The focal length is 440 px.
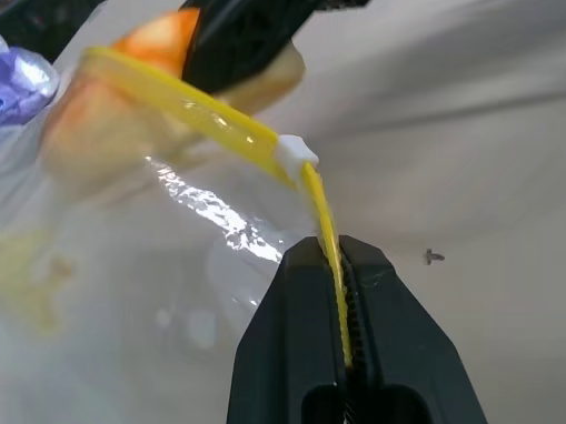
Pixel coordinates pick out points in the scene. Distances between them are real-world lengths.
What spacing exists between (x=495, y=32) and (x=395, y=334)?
229 mm

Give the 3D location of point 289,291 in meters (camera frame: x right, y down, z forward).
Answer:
(0.001, 0.013, 0.072)

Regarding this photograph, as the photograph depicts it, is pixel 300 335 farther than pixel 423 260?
No

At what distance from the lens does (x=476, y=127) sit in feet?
0.674

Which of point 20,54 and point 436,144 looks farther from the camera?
point 20,54

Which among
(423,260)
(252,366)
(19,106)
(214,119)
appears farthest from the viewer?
(19,106)

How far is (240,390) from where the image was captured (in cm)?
6.1

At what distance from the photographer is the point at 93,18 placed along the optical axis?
742mm

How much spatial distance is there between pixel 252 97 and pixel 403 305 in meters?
0.097

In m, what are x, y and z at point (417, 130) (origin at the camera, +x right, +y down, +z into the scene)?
(0.069, -0.042, 0.223)

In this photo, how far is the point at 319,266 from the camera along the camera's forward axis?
0.254 feet

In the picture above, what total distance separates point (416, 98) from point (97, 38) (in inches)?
22.60

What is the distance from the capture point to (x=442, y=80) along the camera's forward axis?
0.772ft

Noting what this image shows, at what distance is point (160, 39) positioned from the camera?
125 millimetres

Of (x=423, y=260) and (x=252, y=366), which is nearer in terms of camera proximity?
(x=252, y=366)

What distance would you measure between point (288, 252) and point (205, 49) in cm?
7.3

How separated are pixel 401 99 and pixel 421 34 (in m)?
0.055

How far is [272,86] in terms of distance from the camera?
14.8 cm

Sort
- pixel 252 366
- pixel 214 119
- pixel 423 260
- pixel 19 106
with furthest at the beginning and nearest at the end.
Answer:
pixel 19 106, pixel 423 260, pixel 214 119, pixel 252 366

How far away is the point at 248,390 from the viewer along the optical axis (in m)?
0.060

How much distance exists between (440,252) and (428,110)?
0.087m

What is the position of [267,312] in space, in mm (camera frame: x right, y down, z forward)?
(-2, 16, 71)

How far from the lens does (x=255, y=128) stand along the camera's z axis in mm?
109
